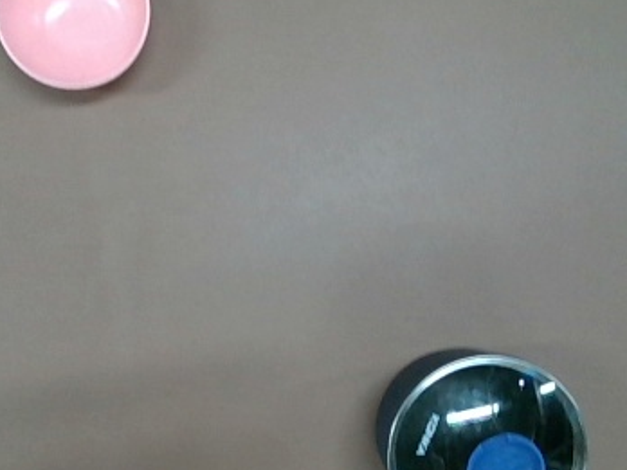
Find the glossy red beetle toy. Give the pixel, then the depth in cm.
not in the image
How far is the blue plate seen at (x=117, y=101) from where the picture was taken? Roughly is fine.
no blue plate in this image
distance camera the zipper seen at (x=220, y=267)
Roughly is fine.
not in frame
distance from camera to the spot at pixel (x=191, y=29)? Roughly is fine.
67 cm
Give me the depth of the spot at pixel (x=152, y=126). Roughly is fine.
66 cm
Verify: the spot at pixel (x=103, y=280) has smaller depth from the camera than the pot seen at (x=485, y=451).
no
